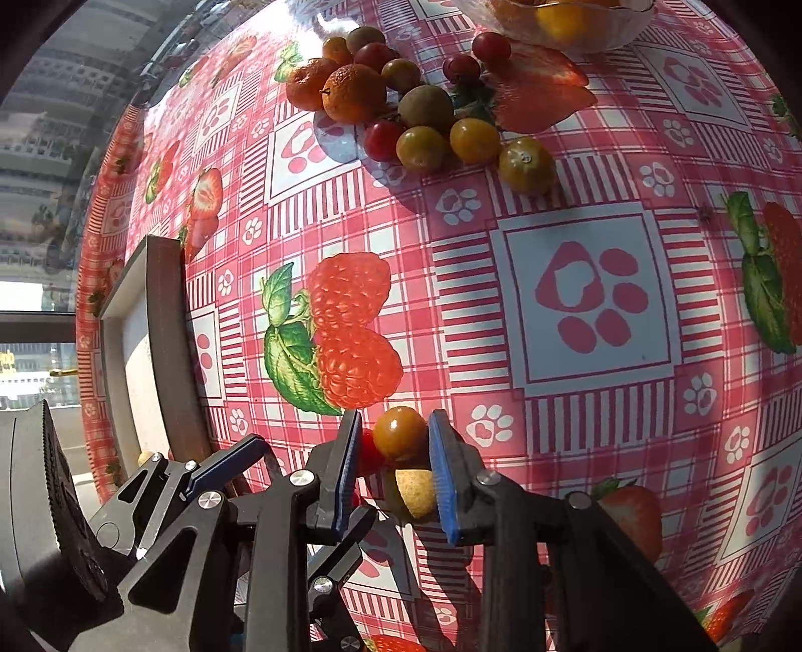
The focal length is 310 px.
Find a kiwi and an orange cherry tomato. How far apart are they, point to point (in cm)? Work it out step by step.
Kiwi: pixel (426, 106), depth: about 10.4 cm
Orange cherry tomato: pixel (399, 434), depth: about 11.2 cm
Gap across the image: about 13.6 cm
Depth gap = 11.2 - 10.4 = 0.8 cm
Distance = sqrt(gap across the image^2 + depth gap^2) = sqrt(13.6^2 + 0.8^2) = 13.6 cm
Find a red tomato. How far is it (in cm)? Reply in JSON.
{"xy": [369, 454], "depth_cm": 12.3}
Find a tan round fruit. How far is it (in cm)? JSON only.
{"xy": [415, 492], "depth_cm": 11.9}
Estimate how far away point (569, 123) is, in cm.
9.6
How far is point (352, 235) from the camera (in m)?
0.14
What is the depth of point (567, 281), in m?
0.10
